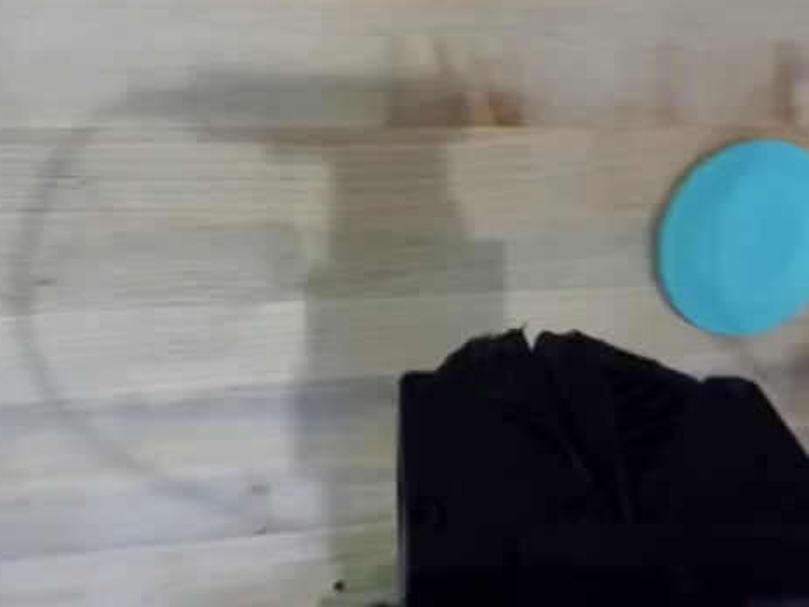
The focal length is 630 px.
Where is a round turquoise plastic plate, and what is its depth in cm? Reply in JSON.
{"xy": [752, 221], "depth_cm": 37.2}
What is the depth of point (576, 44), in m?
0.339
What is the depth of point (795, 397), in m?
0.409
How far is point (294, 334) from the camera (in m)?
0.350
